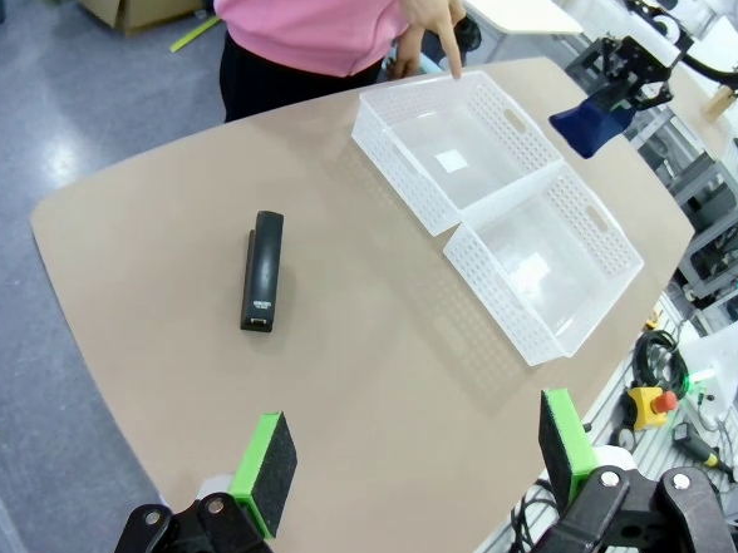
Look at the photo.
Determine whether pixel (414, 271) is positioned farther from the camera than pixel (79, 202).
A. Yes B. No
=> A
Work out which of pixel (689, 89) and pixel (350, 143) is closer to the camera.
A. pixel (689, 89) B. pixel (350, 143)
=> B
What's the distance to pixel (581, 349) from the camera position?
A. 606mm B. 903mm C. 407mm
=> A
